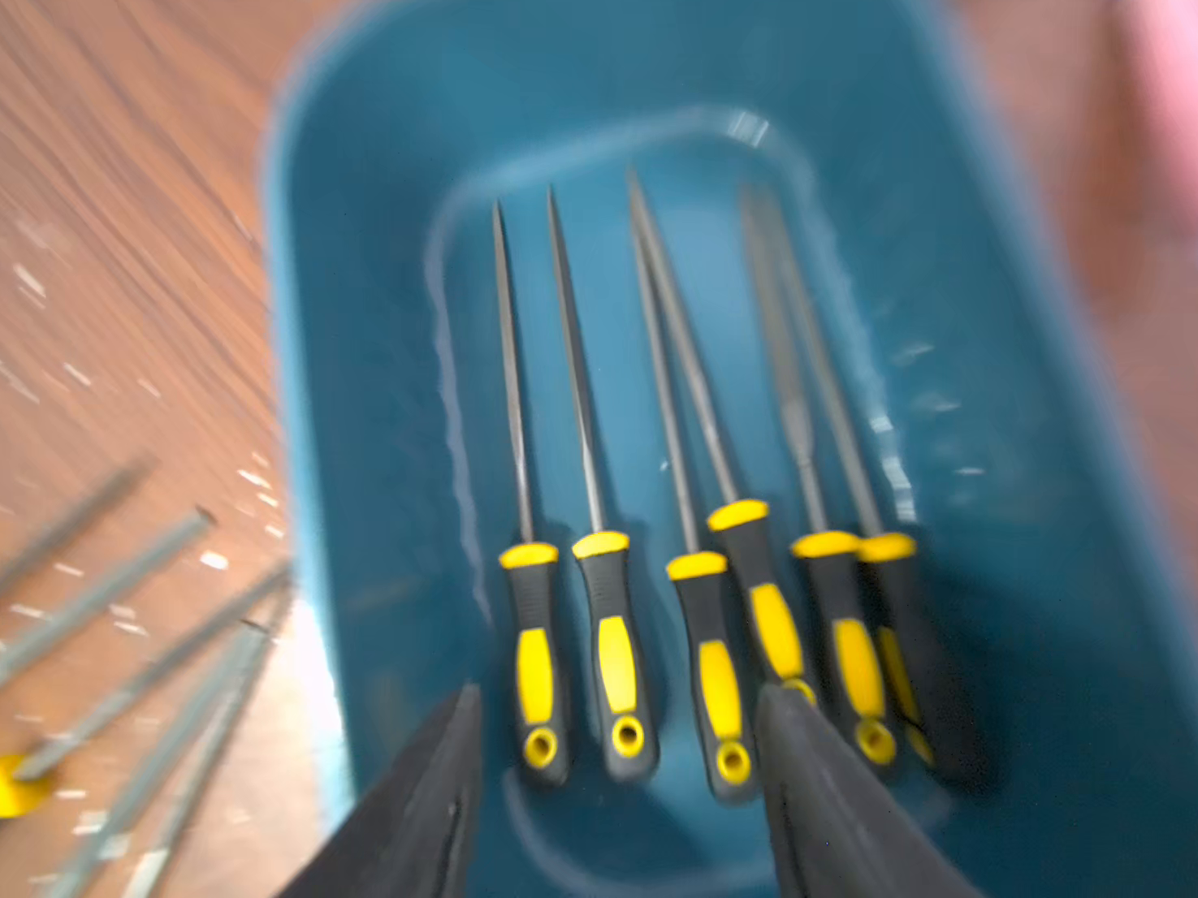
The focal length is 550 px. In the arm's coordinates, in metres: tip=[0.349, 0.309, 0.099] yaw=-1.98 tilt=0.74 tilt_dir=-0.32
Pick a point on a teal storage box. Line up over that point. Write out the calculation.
Teal storage box: pixel (710, 53)
Going straight down, the gripper lands at: (619, 671)
Offset right in the image ~ 0.028 m
Offset up in the image ~ 0.166 m
Image right, in the arm's axes = (cos(yaw), sin(yaw)) = (cos(-1.98), sin(-1.98)) = (-0.398, -0.917)
Image up, in the arm's axes = (-sin(yaw), cos(yaw)) = (0.917, -0.398)
Move = offset right * image right + offset up * image up = 0.028 * (-0.398, -0.917) + 0.166 * (0.917, -0.398) = (0.141, -0.092) m
Goal = tip + move = (0.349, 0.309) + (0.141, -0.092) = (0.490, 0.217) m
Distance to move = sqrt(0.141**2 + (-0.092)**2) = 0.168 m
Lined up already (within 0.02 m)? 0.168 >= 0.02, so no
